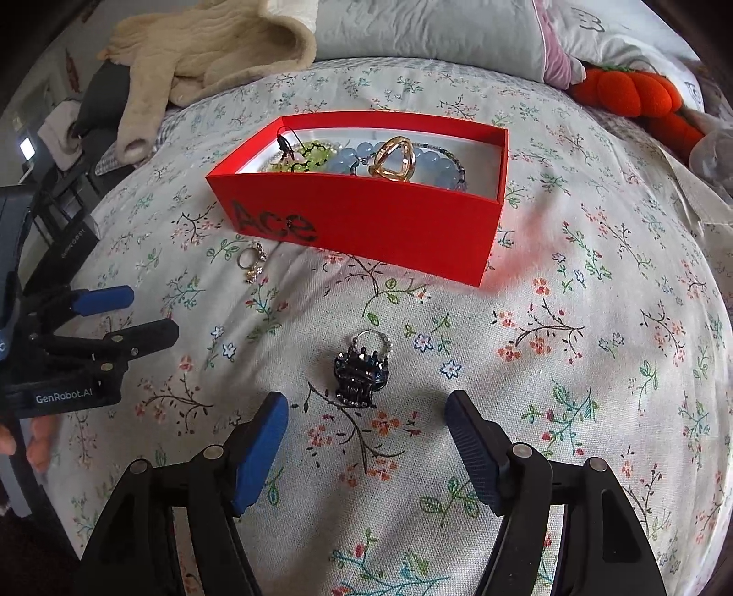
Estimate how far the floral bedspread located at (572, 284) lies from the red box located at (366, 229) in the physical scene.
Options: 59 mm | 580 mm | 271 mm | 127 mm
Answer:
127 mm
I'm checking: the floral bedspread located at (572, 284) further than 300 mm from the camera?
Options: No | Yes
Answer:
No
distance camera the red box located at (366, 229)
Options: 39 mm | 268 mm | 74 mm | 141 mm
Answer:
141 mm
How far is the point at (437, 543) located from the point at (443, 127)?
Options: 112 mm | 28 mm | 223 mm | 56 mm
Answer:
223 mm
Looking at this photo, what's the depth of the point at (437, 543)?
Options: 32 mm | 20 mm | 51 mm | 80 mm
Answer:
80 mm
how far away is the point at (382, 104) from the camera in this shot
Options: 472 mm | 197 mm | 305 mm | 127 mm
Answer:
305 mm
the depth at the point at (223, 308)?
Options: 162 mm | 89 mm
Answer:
162 mm
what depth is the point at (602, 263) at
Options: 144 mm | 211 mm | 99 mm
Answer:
144 mm
